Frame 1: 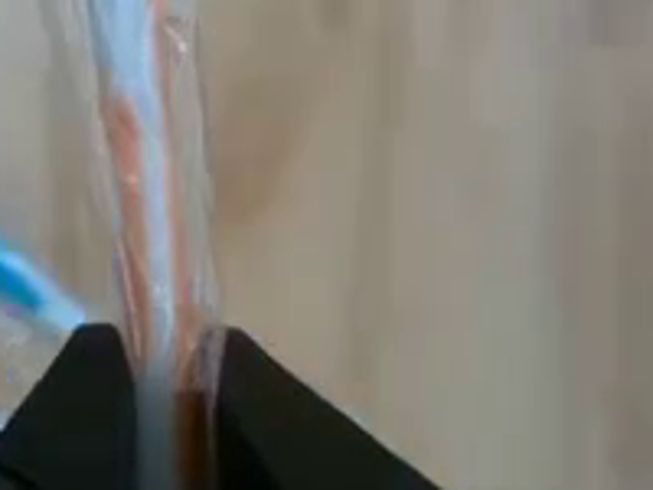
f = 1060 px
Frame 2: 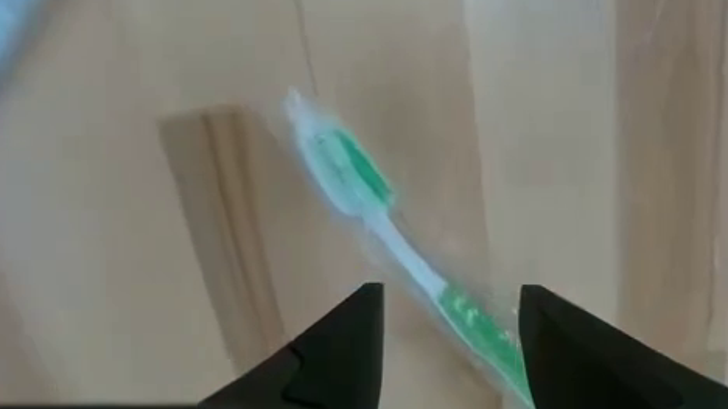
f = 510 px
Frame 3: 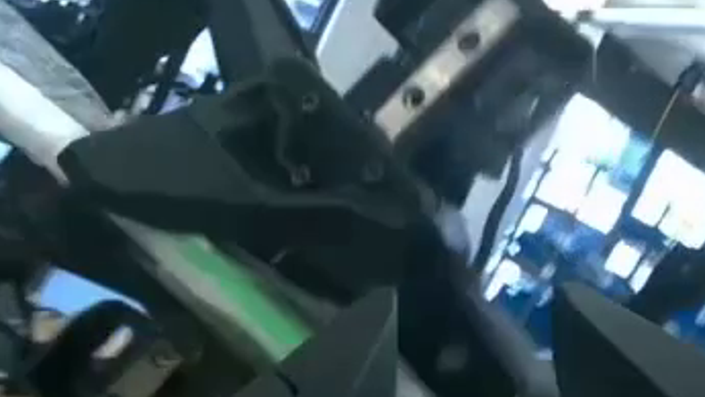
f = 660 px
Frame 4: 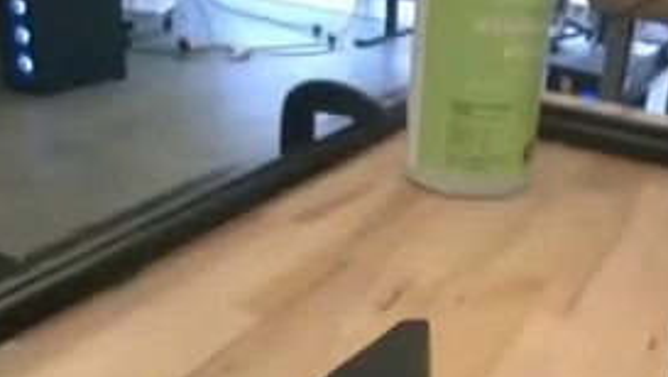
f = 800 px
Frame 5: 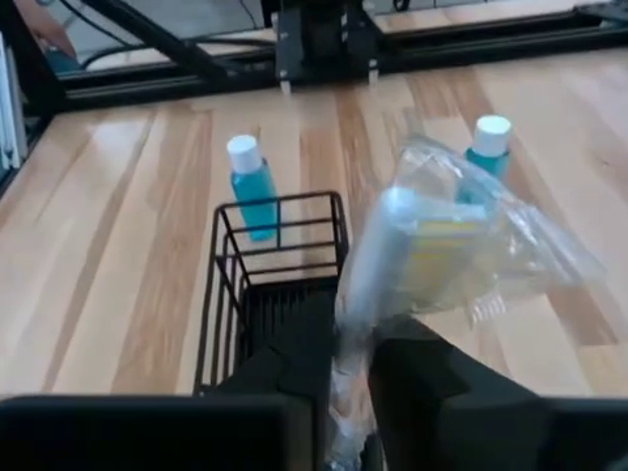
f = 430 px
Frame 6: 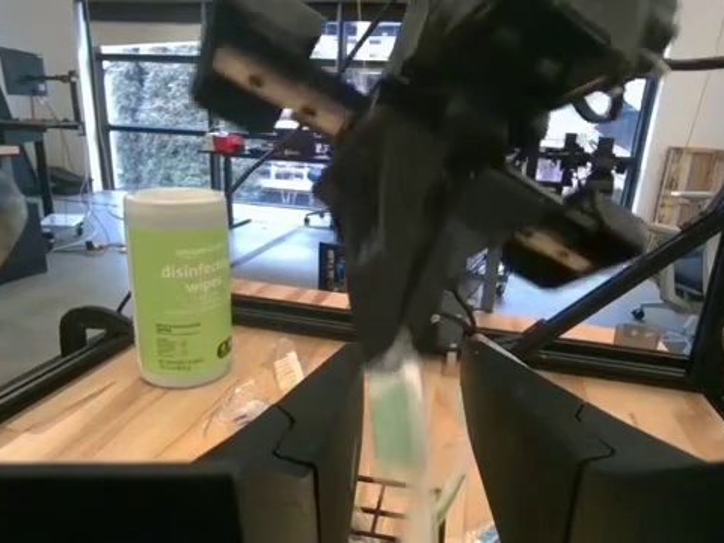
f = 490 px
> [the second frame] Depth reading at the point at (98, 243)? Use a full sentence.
Seen from the camera, the point at (98, 243) lies at a depth of 0.151 metres.
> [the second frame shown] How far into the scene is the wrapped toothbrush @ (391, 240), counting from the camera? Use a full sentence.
The wrapped toothbrush @ (391, 240) lies at roughly 0.156 metres from the camera.
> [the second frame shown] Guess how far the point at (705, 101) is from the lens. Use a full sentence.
The point at (705, 101) lies at roughly 0.149 metres from the camera.
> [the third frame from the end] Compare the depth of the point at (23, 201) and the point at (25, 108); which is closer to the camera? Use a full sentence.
Of the point at (25, 108) and the point at (23, 201), the one nearer the lens is the point at (23, 201).
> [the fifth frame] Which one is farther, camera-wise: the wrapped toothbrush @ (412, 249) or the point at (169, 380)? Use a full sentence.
Between the wrapped toothbrush @ (412, 249) and the point at (169, 380), the one lying at greater depth is the point at (169, 380).
